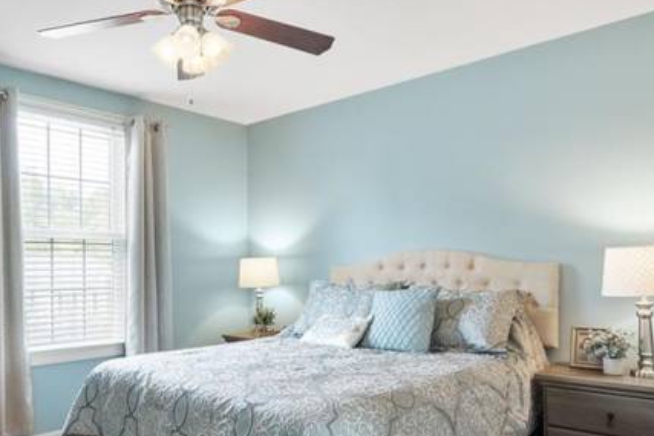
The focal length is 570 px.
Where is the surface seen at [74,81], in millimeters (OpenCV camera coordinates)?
(-1849, -992, 4027)

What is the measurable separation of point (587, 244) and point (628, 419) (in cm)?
107

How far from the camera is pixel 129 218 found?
13.9 feet

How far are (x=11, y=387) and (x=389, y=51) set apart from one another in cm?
329

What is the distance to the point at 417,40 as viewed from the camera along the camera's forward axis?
3.62 metres

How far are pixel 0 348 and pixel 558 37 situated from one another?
3930mm

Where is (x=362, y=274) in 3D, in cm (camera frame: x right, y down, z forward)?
(25, 44, 441)

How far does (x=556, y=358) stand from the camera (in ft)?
11.7

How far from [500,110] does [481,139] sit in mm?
209

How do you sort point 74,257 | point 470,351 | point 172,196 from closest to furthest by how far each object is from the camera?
point 470,351, point 74,257, point 172,196

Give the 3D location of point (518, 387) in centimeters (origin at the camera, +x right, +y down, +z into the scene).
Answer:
(97, 88, 302)

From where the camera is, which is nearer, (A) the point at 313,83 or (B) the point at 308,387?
(B) the point at 308,387

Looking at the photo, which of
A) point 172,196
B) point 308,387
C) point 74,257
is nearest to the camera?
point 308,387

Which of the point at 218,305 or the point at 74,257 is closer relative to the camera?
the point at 74,257

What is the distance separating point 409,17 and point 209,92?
1.78m

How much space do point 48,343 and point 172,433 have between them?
1973 millimetres

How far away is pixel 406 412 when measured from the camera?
2.22 meters

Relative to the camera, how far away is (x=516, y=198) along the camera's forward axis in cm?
384

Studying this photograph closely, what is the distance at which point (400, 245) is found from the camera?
432 cm

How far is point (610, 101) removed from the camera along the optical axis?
3.54 m

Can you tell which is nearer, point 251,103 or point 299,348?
point 299,348

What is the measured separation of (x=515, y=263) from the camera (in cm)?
375

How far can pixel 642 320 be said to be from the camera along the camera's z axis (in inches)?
123
